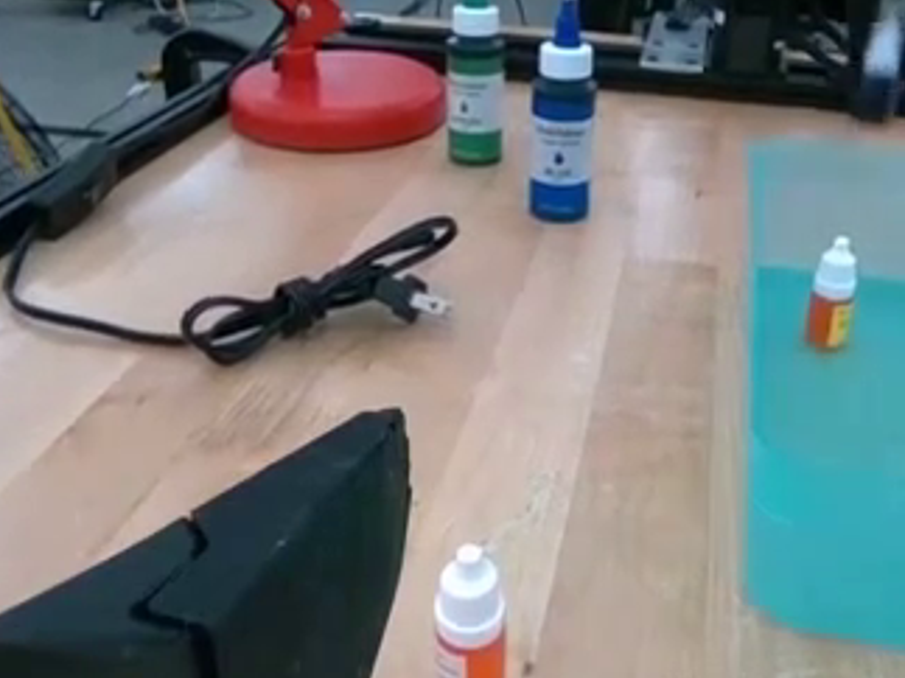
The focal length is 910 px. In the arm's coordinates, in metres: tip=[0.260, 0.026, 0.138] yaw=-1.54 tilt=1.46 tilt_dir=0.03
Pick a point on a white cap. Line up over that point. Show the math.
White cap: at (466, 628)
Going straight down, the gripper lands: below the picture
Offset right in the picture: about -0.033 m
Offset up in the picture: about 0.084 m
Picture right, in the arm's axes = (cos(yaw), sin(yaw)) = (cos(-1.54), sin(-1.54)) = (0.031, -1.000)
Picture up, in the arm's axes = (-sin(yaw), cos(yaw)) = (1.000, 0.031)
Move = offset right * picture right + offset up * picture up = -0.033 * (0.031, -1.000) + 0.084 * (1.000, 0.031) = (0.083, 0.036) m
Goal = tip + move = (0.260, 0.026) + (0.083, 0.036) = (0.343, 0.062) m
Distance to move = sqrt(0.083^2 + 0.036^2) = 0.090 m
Lined up before the move (within 0.02 m)? 0.090 >= 0.02, so no
